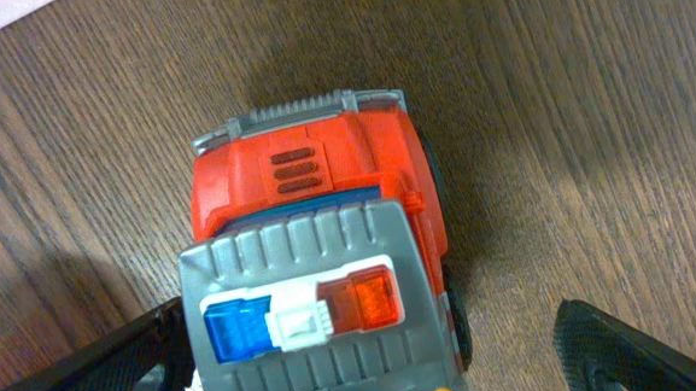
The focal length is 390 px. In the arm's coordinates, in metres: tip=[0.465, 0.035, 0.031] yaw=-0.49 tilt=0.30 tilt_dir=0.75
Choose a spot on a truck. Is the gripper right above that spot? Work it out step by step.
Truck: pixel (323, 308)
Where the gripper would land: (368, 259)
Error right in the picture ~ -0.012 m
Error up in the picture ~ 0.020 m (measured parallel to the ground, though from here the point appears below the landing spot)
Picture right, in the arm's axes = (cos(yaw), sin(yaw)) = (cos(-0.49), sin(-0.49)) = (0.882, -0.471)
Picture up, in the arm's axes = (-sin(yaw), cos(yaw)) = (0.471, 0.882)
Move = error right * picture right + error up * picture up = -0.012 * (0.882, -0.471) + 0.020 * (0.471, 0.882) = (-0.001, 0.023) m
New position = tip + move = (0.465, 0.035) + (-0.001, 0.023) = (0.464, 0.058) m
Distance to move = sqrt((-0.001)**2 + 0.023**2) = 0.023 m
Lined up (within 0.02 m)? 0.023 >= 0.02, so no
